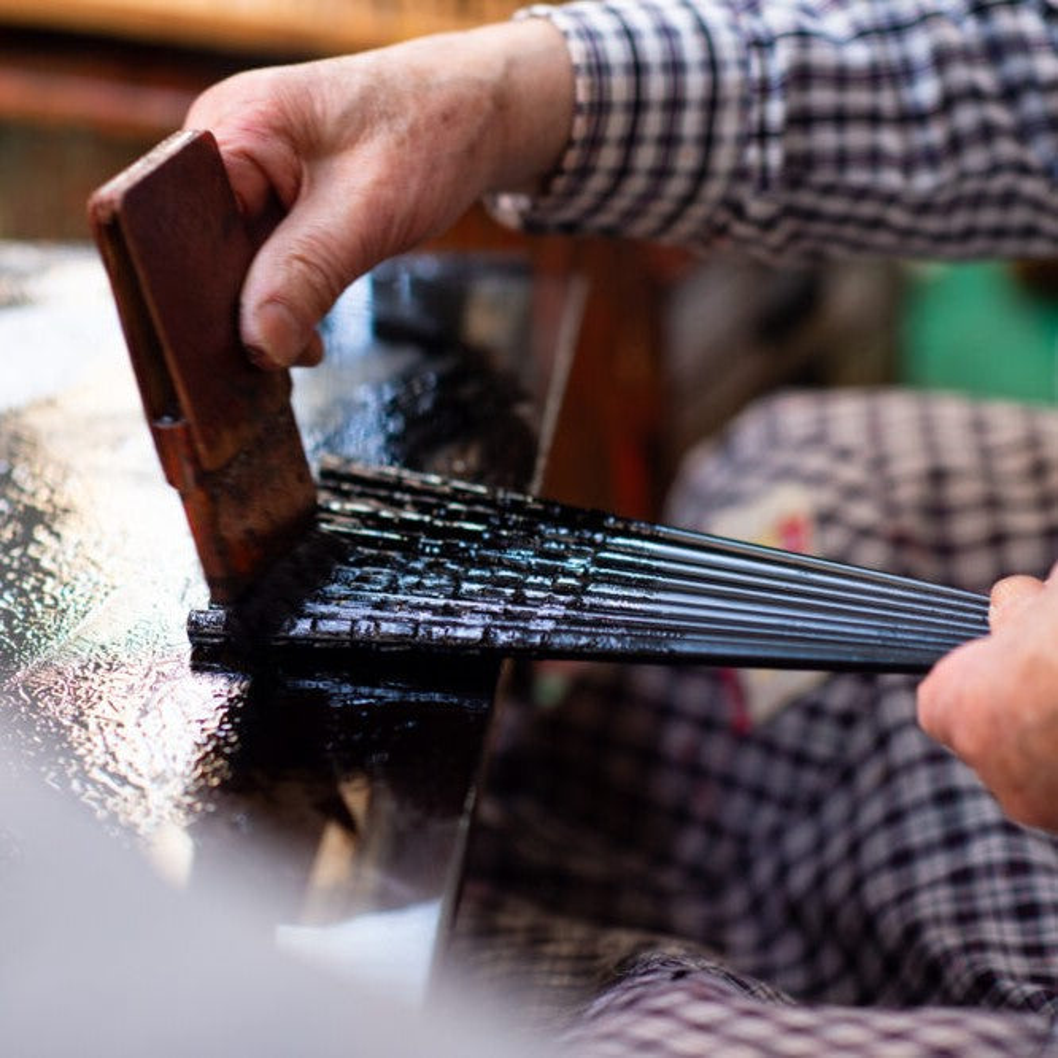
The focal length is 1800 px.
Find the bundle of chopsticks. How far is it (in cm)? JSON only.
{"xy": [590, 586], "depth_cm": 42.4}
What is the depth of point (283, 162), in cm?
46.0
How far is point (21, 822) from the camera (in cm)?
37.9
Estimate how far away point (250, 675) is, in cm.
41.7
